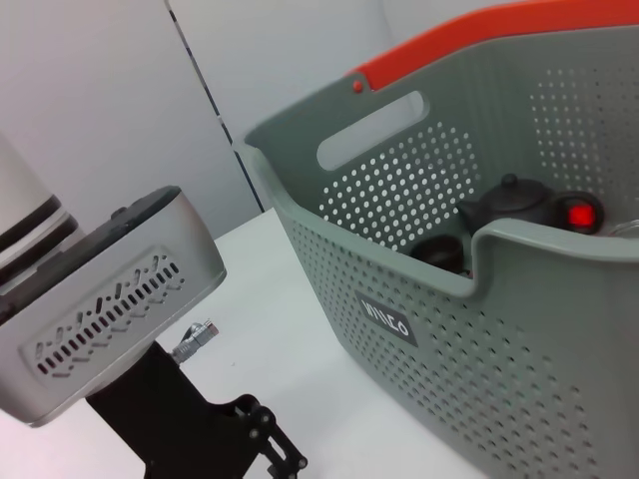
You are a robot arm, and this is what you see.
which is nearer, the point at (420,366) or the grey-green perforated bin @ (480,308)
Comparing how far the point at (420,366) and the grey-green perforated bin @ (480,308) are from the camera, the nearer is the grey-green perforated bin @ (480,308).

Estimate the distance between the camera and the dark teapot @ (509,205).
The dark teapot @ (509,205) is at a depth of 498mm.

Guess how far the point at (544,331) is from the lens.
The distance from the camera to the point at (544,331) is 220mm.

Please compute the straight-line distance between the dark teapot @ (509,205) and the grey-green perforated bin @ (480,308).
A straight line from the dark teapot @ (509,205) to the grey-green perforated bin @ (480,308) would be 274mm long.

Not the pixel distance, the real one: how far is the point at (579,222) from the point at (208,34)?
The actual distance between the point at (579,222) and the point at (208,34) is close to 612mm.

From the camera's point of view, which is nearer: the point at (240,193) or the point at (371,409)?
Of the point at (371,409) and the point at (240,193), the one nearer the lens is the point at (371,409).

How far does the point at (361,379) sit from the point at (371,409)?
The distance from the point at (371,409) to the point at (361,379) is 33mm.

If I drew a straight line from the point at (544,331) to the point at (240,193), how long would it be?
The estimated distance from the point at (240,193) to the point at (544,331) is 807mm.

